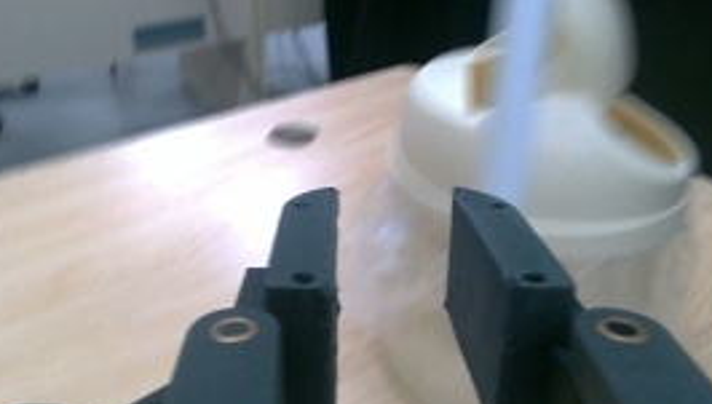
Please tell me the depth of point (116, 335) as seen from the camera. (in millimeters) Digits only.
340
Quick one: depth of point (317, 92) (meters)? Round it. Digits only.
0.67
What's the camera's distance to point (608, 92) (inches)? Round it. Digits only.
9
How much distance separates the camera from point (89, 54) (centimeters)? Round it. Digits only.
143
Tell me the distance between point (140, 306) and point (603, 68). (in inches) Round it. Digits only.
12
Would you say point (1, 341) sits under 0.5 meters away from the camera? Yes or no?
Yes
